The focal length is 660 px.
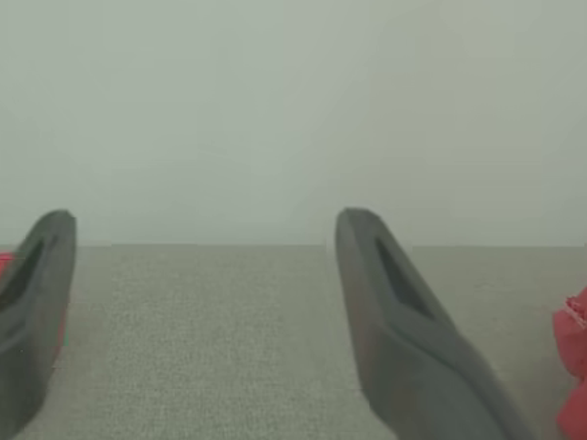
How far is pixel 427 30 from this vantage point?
62.0 centimetres

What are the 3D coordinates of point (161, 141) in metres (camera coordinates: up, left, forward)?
(0.076, 0.127, 0.619)

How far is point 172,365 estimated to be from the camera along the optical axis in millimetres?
348

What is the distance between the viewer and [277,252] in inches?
19.88

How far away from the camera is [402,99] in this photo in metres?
0.64

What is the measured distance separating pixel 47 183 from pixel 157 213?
0.11m

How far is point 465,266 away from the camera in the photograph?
49.6cm

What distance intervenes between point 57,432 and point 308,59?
423mm

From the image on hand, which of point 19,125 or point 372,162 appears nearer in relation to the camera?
point 19,125

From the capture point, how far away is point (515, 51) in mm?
641

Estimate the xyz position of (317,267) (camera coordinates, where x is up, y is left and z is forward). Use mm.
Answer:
(-35, -17, 478)

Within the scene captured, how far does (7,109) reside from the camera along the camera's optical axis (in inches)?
23.01

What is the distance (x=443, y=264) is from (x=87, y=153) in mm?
343

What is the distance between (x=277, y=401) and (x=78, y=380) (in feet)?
0.34

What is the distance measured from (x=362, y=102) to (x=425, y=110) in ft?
0.20

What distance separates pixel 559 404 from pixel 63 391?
0.823 ft

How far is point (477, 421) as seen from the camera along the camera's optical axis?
0.07 m

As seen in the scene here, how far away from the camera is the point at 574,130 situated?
0.68m

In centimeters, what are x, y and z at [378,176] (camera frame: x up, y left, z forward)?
(4.3, -8.3, 66.5)
